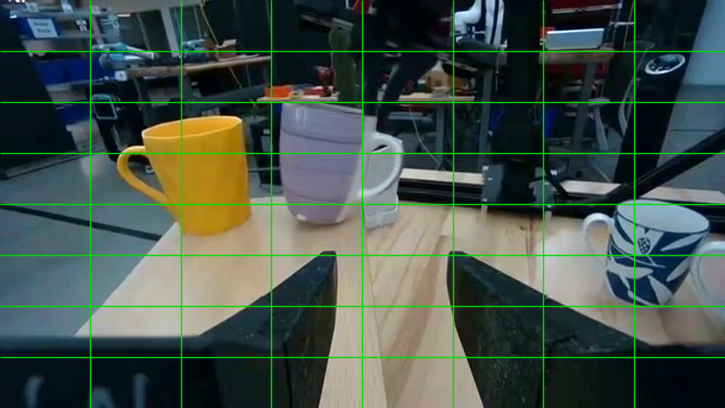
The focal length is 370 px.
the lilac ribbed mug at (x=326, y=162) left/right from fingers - Left: 4.4cm
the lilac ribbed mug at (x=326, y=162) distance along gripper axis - 21.4cm
